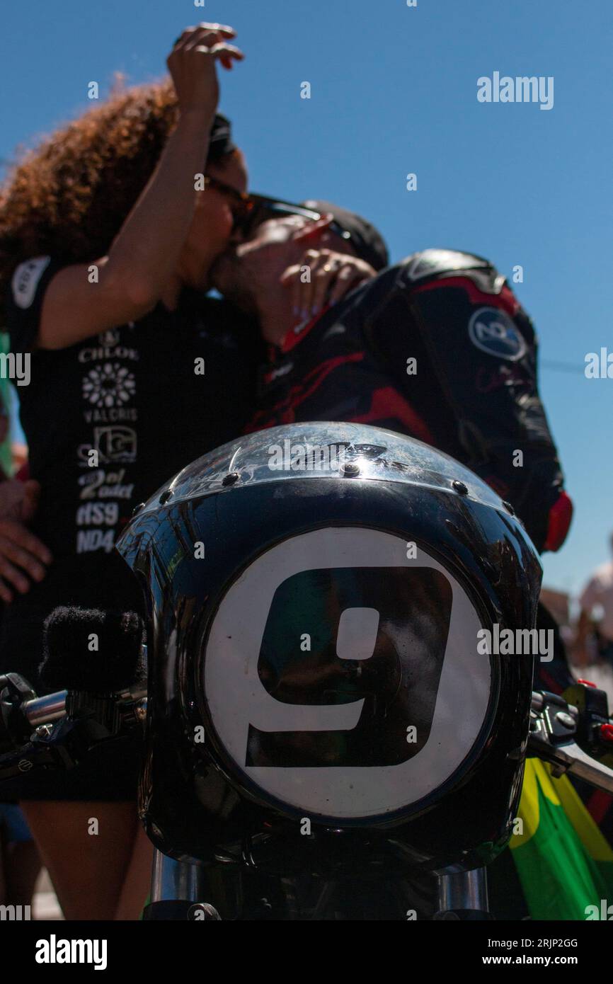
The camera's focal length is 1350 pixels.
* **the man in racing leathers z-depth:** 1.70 m.
